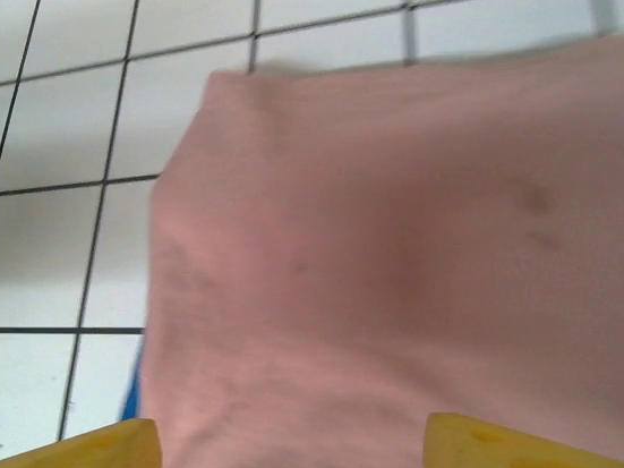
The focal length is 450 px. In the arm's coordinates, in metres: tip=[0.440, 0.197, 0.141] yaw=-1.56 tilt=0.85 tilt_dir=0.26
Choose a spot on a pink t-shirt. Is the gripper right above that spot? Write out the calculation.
Pink t-shirt: at (394, 260)
Spot straight below the gripper: (360, 439)
Gap right in the picture ≈ 0.023 m
Gap up in the picture ≈ 0.085 m
Picture right, in the arm's axes = (cos(yaw), sin(yaw)) = (cos(-1.56), sin(-1.56)) = (0.011, -1.000)
Picture up, in the arm's axes = (-sin(yaw), cos(yaw)) = (1.000, 0.011)
Move = gap right · picture right + gap up · picture up = 0.023 · (0.011, -1.000) + 0.085 · (1.000, 0.011) = (0.085, -0.022) m
Target = tip + move = (0.440, 0.197) + (0.085, -0.022) = (0.525, 0.175) m
Distance to move = √(0.085² + (-0.022)²) = 0.088 m
Lined up (within 0.02 m)? 0.088 ≥ 0.02, so no
